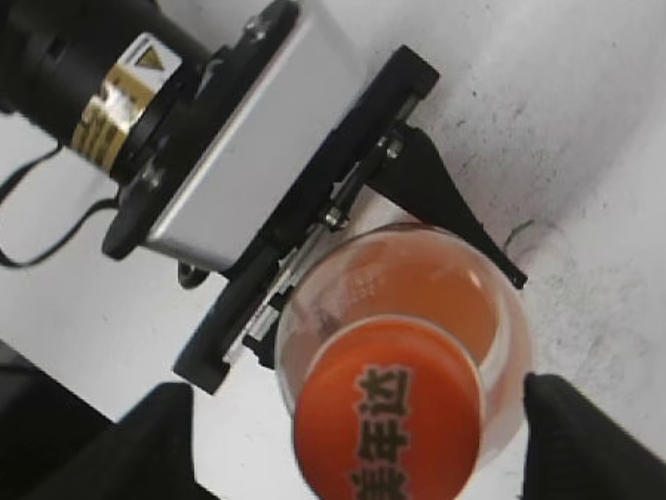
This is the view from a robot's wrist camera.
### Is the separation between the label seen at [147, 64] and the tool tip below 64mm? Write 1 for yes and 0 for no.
0

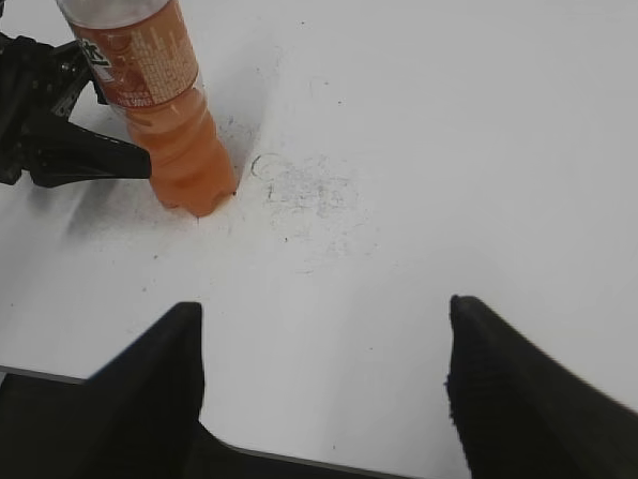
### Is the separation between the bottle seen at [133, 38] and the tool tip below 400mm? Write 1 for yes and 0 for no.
1

